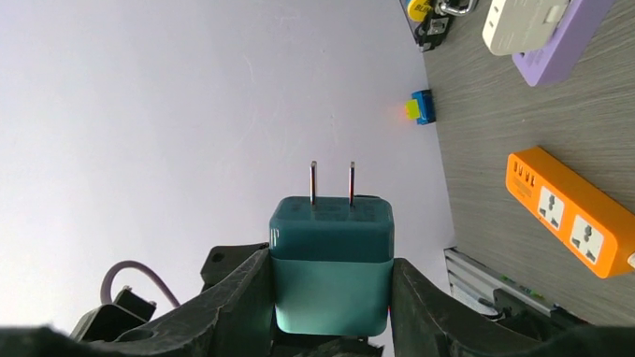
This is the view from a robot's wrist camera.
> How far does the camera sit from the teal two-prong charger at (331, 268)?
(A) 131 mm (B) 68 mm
A
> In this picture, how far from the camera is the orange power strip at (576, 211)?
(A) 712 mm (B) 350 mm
B
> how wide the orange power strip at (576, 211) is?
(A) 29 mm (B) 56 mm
B
